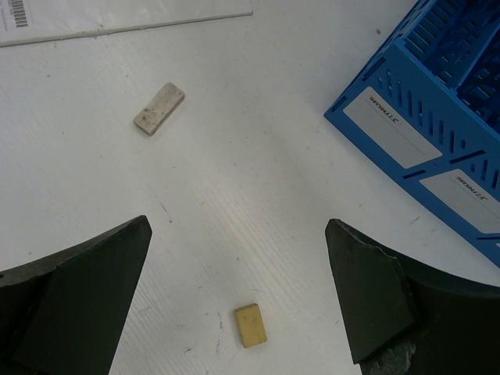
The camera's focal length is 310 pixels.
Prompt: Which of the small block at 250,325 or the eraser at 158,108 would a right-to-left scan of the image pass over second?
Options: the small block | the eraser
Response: the eraser

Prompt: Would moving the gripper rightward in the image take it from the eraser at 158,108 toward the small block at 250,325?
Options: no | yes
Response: yes

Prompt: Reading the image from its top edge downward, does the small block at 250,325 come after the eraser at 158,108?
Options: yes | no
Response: yes

